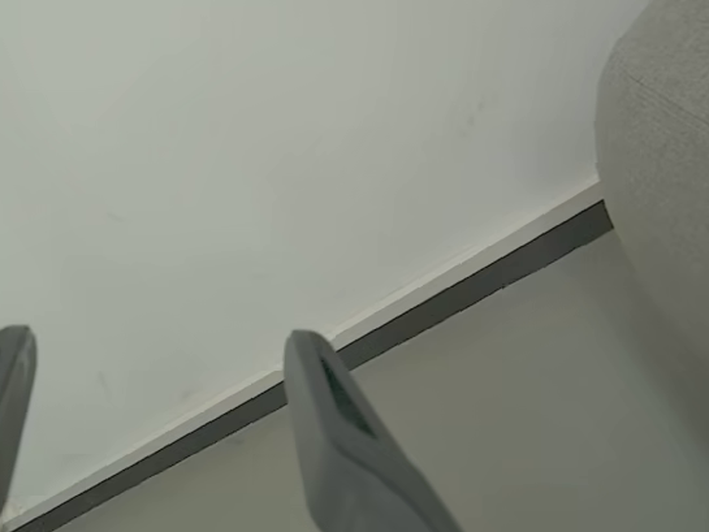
[request] Between pixel x=336, y=412 and pixel x=324, y=147, what's closest to the camera?
[reply] pixel x=336, y=412
[request] Answer this for the image: pixel x=68, y=125 closer to the camera than pixel x=246, y=362? Return a boolean.
[reply] true
[request] Give an estimate of the distance between pixel x=324, y=147 and pixel x=68, y=125. Roughly is fine.
[reply] 28 centimetres
[request] need distance pixel x=463, y=48 to pixel x=537, y=383
Roughly is fine.
[reply] 34 centimetres
[request] How far is pixel x=336, y=412 away from pixel x=246, y=362? Roughly is fine.
[reply] 79 centimetres
[request] Could you estimate how far pixel x=353, y=167 is from the camera? Roughly is fine.
[reply] 73 centimetres
[request] Estimate the distance between the camera and pixel x=537, y=383. Roughly is fine.
[reply] 73 centimetres
